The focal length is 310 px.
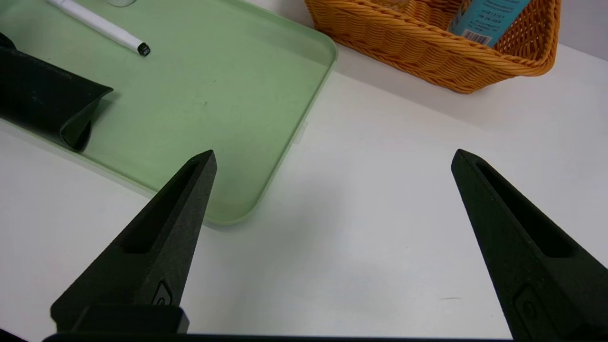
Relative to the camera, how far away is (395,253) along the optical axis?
298 mm

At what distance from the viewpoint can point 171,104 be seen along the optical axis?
33.4 centimetres

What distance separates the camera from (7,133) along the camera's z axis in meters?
0.303

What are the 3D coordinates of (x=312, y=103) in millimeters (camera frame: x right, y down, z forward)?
(7, -79, 351)

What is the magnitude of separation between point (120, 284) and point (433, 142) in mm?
349

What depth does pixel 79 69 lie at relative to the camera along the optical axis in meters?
0.339

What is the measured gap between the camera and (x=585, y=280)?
0.064 metres

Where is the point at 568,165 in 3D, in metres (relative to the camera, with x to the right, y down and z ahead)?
(0.311, -0.010, 0.362)

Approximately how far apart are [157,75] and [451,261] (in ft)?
1.217

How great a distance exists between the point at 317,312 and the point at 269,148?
0.542 ft

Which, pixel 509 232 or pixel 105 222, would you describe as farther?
pixel 105 222

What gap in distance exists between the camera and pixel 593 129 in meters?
0.389

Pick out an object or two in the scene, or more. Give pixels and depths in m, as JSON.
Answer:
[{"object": "desk", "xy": [356, 265], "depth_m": 0.289}]

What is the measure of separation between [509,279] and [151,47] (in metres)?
0.406

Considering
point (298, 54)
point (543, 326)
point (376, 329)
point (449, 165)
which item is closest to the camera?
point (543, 326)

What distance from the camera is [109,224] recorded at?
0.917 feet

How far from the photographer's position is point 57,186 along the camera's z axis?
11.35 inches

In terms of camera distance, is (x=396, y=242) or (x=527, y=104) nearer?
(x=396, y=242)
